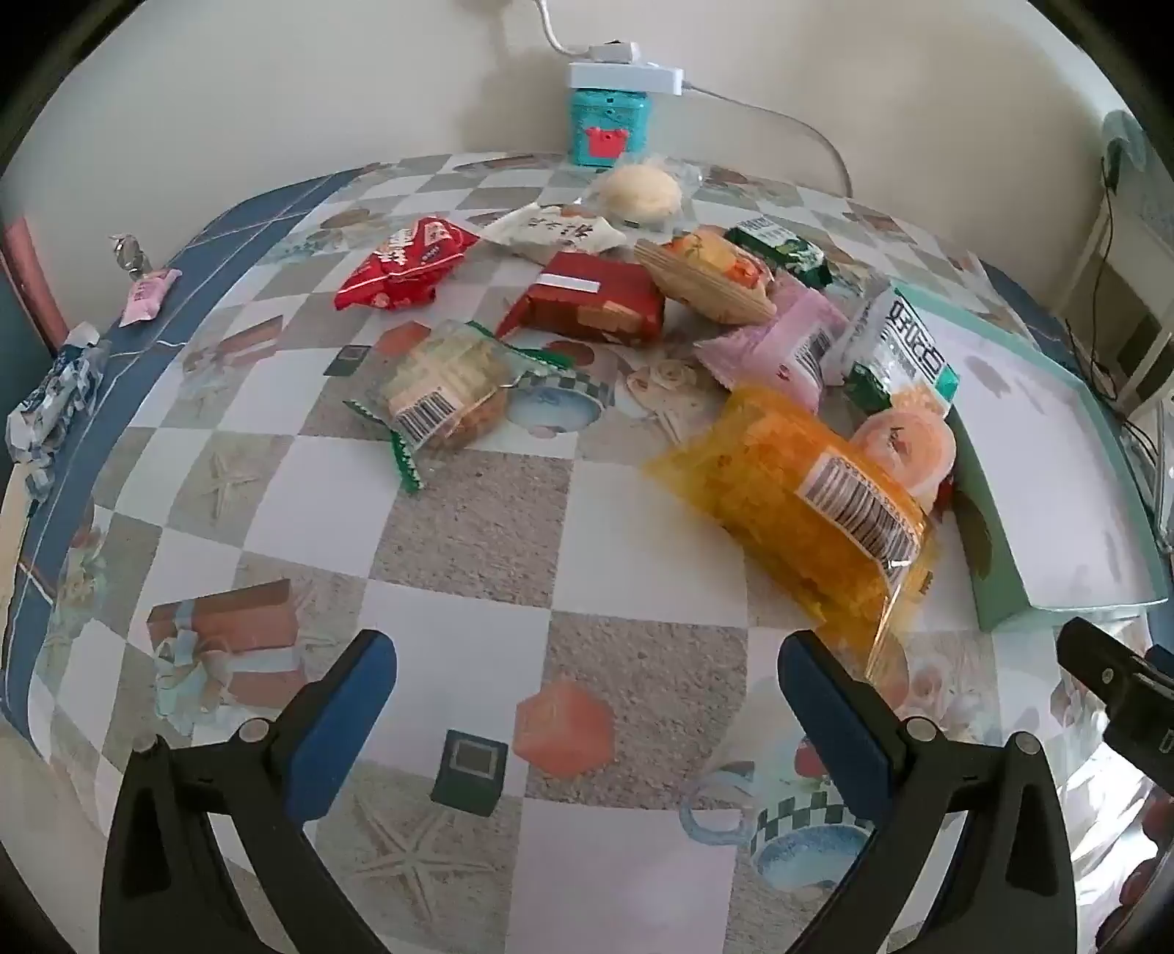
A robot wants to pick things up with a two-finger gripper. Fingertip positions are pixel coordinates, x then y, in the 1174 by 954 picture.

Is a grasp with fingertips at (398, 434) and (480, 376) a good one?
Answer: No

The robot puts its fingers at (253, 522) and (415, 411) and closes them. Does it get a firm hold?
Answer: No

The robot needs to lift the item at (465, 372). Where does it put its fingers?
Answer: [[354, 452], [524, 358]]

